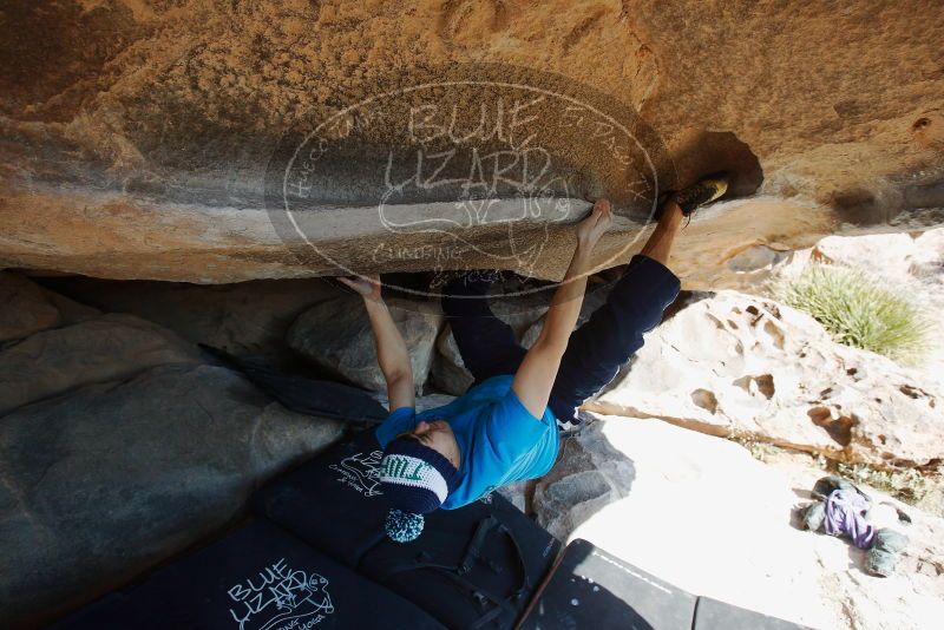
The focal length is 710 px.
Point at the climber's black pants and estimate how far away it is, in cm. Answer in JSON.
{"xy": [582, 345], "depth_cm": 236.3}
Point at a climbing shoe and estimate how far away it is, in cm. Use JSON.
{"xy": [700, 194], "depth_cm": 228.2}
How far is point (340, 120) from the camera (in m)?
1.833
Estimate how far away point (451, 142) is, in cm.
198.1
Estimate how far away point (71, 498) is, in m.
2.281
